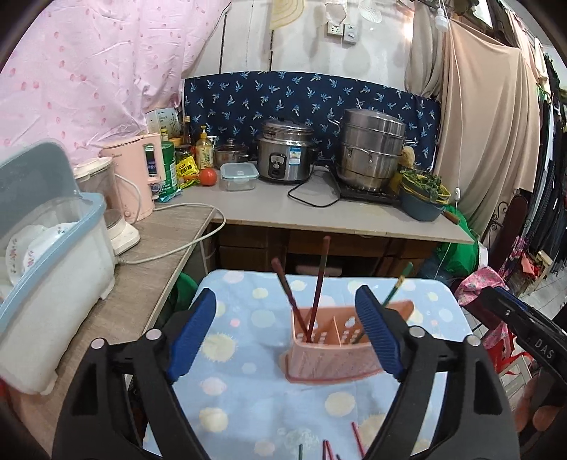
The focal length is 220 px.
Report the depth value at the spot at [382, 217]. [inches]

roughly 29.8 in

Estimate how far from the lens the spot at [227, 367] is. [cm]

roughly 31.1 cm

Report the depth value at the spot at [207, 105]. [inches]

roughly 38.9 in

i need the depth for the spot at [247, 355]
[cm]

roughly 33.6 cm

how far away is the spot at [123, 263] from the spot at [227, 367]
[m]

roughly 0.326 m

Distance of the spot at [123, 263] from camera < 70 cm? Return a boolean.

true

